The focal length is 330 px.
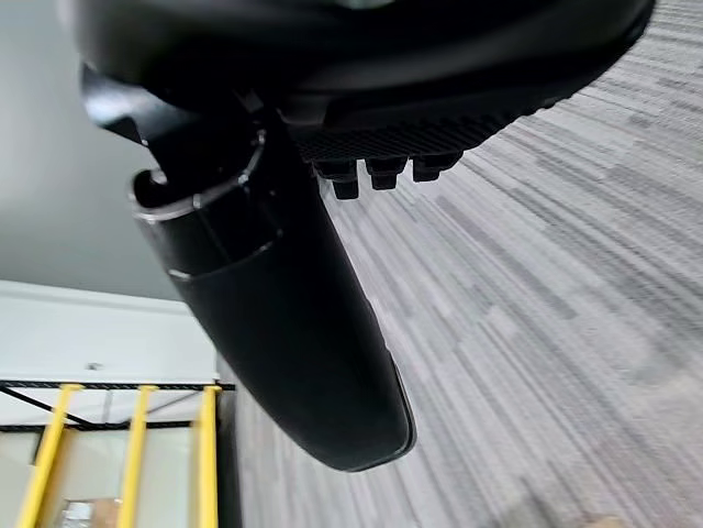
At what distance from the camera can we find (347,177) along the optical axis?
5.29 inches

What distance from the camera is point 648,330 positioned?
0.50 m

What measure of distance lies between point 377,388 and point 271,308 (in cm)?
3.5

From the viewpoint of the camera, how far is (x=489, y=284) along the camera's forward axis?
0.76 metres

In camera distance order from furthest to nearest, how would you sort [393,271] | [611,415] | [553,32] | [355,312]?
[393,271], [611,415], [355,312], [553,32]

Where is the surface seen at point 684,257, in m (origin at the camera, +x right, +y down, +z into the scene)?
(0.508, -0.029, 0.482)

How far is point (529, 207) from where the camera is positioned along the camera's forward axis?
0.71 meters

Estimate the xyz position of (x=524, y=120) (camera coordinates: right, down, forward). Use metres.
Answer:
(0.412, -0.360, 0.753)

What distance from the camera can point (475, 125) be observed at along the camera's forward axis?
6.9cm

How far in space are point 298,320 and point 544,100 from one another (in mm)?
62

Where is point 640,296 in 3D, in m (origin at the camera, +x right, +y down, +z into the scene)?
(0.473, 0.031, 0.520)

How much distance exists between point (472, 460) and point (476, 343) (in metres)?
0.25

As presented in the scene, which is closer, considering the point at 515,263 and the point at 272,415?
the point at 272,415

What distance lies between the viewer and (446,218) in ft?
2.99

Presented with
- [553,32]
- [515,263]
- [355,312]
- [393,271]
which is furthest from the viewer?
[393,271]

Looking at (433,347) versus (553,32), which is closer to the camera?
(553,32)

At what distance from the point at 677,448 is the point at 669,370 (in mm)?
107

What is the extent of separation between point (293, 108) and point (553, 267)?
0.72m

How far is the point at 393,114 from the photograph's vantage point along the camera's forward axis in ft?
0.21

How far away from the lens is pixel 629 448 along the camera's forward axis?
49.6cm

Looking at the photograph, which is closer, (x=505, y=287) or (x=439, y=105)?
(x=439, y=105)

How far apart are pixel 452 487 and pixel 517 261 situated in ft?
1.74

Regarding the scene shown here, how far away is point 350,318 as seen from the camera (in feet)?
0.23
